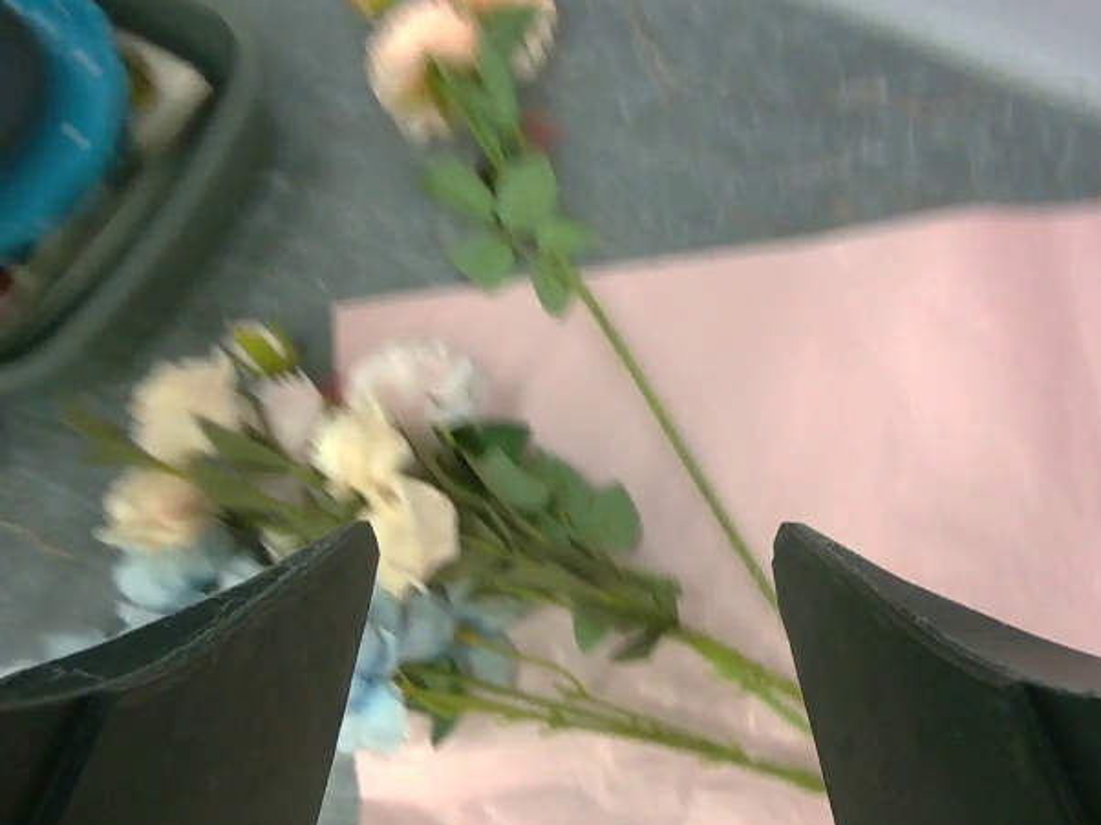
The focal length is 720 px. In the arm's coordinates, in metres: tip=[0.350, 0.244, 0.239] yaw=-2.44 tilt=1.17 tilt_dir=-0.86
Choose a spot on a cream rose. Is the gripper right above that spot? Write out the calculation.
Cream rose: pixel (156, 513)
Spot straight below the gripper: (586, 609)
Error right in the image ≈ -0.188 m
Error up in the image ≈ 0.040 m
Image right, in the arm's axes = (cos(yaw), sin(yaw)) = (cos(-2.44), sin(-2.44)) = (-0.764, -0.645)
Image up, in the arm's axes = (-sin(yaw), cos(yaw)) = (0.645, -0.764)
Move = error right · image right + error up · image up = -0.188 · (-0.764, -0.645) + 0.040 · (0.645, -0.764) = (0.169, 0.091) m
Goal = tip + move = (0.350, 0.244) + (0.169, 0.091) = (0.519, 0.335) m
Length of the move = √(0.169² + 0.091²) = 0.192 m
Lined up (within 0.02 m)? 0.192 ≥ 0.02, so no
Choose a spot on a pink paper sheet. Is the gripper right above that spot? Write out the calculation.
Pink paper sheet: pixel (940, 388)
Spot straight below the gripper: (586, 609)
Error right in the image ≈ 0.195 m
Error up in the image ≈ 0.119 m
Image right, in the arm's axes = (cos(yaw), sin(yaw)) = (cos(-2.44), sin(-2.44)) = (-0.764, -0.645)
Image up, in the arm's axes = (-sin(yaw), cos(yaw)) = (0.645, -0.764)
Move = error right · image right + error up · image up = 0.195 · (-0.764, -0.645) + 0.119 · (0.645, -0.764) = (-0.072, -0.217) m
Goal = tip + move = (0.350, 0.244) + (-0.072, -0.217) = (0.278, 0.027) m
Length of the move = √((-0.072)² + (-0.217)²) = 0.229 m
Lined up (within 0.02 m)? 0.229 ≥ 0.02, so no
